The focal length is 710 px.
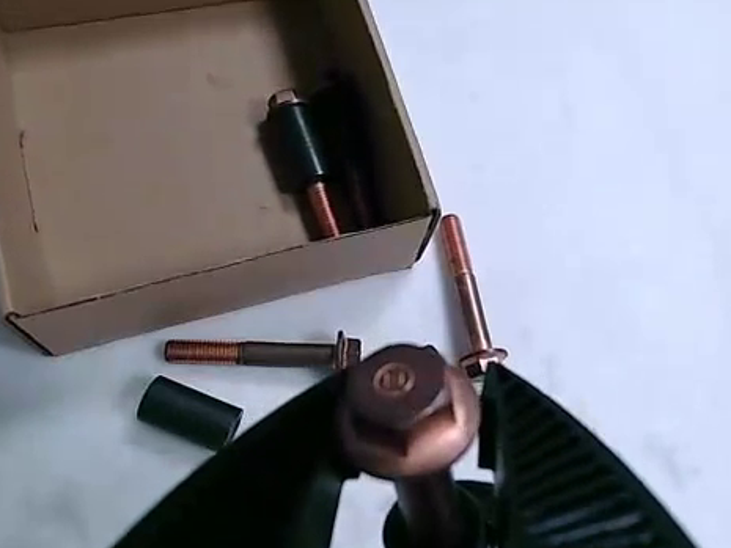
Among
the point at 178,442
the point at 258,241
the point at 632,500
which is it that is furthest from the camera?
the point at 258,241

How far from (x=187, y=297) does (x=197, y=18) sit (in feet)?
0.50

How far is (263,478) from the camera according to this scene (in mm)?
101

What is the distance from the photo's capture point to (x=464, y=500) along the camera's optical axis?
11.7 cm

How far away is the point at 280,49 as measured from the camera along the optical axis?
0.34 meters

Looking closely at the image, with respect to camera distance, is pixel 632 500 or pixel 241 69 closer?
pixel 632 500

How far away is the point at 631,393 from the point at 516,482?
222 mm

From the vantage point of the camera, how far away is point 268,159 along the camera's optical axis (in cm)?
31.8

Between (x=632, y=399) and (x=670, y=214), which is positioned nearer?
(x=632, y=399)

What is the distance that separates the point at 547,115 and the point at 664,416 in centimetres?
15.3

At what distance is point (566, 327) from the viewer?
0.998 feet

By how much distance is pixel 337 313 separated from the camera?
0.30 meters

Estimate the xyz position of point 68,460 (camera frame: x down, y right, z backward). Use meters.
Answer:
(0.068, -0.107, -0.266)

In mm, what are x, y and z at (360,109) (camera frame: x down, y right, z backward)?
(-73, -2, -315)

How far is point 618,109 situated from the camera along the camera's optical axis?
350 mm

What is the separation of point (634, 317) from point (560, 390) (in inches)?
1.98

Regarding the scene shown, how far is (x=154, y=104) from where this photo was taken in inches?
12.71

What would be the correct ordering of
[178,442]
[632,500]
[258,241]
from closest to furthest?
[632,500] < [178,442] < [258,241]

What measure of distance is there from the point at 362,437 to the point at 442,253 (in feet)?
0.69

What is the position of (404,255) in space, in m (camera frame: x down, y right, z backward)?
(-0.008, 0.016, -0.290)

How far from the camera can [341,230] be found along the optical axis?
306 mm

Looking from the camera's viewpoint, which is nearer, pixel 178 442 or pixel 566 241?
pixel 178 442

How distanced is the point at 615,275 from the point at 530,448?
0.23m
